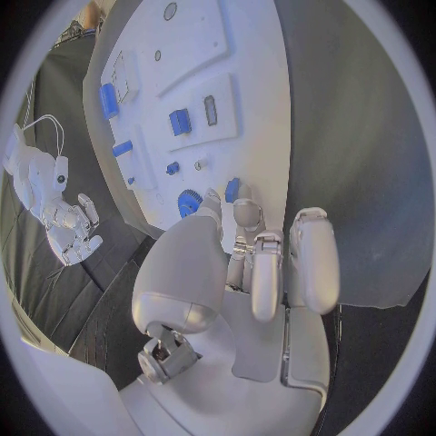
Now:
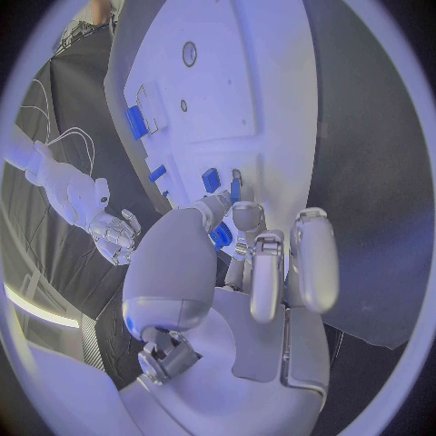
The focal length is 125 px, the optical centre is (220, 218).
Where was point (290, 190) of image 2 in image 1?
[269, 105]
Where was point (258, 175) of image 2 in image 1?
[232, 97]
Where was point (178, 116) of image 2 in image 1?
[151, 69]
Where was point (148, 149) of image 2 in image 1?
[116, 131]
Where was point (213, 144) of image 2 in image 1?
[184, 85]
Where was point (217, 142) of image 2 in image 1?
[188, 80]
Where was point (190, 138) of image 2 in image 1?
[160, 87]
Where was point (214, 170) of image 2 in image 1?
[183, 110]
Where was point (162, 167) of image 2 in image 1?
[128, 142]
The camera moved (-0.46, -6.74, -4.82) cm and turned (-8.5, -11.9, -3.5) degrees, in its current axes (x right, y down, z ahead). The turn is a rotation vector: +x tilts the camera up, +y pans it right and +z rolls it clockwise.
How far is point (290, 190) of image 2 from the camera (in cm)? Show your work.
In image 1: (269, 105)
Lens distortion: too large to triangulate
Estimated depth ≈ 11.4 cm
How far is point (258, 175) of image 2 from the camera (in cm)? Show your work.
In image 1: (232, 97)
Lens distortion: too large to triangulate
Estimated depth ≈ 12.5 cm
